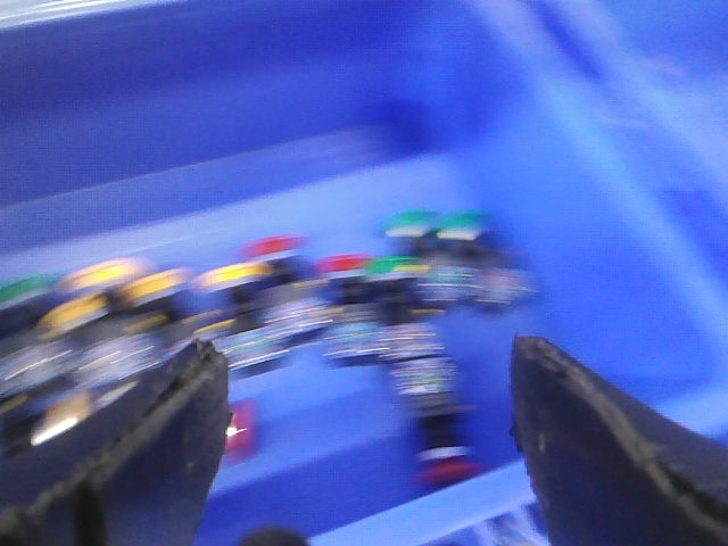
The red button near 279,243 lies to the gripper's left.
The fingertips would draw level with the red button near 279,243 after a forward move of 28.7 cm.
